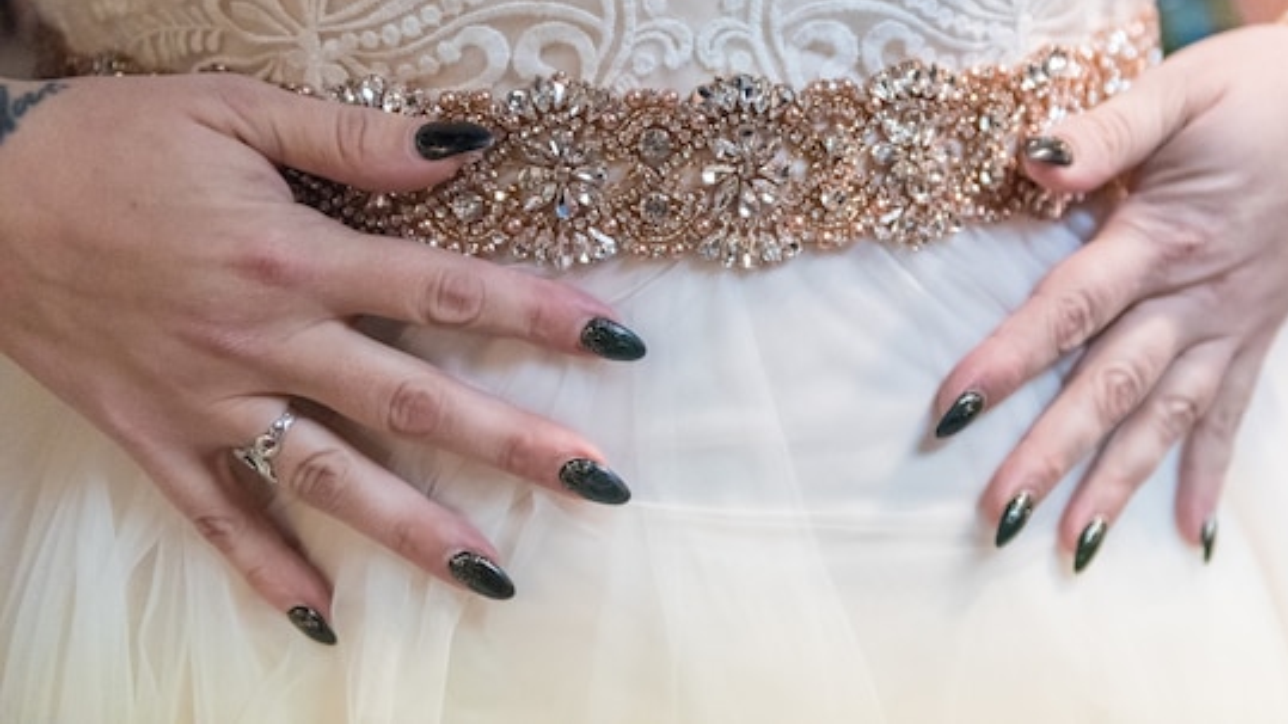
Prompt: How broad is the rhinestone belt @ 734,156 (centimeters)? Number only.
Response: 4.6

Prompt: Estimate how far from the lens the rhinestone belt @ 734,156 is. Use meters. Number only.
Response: 0.503

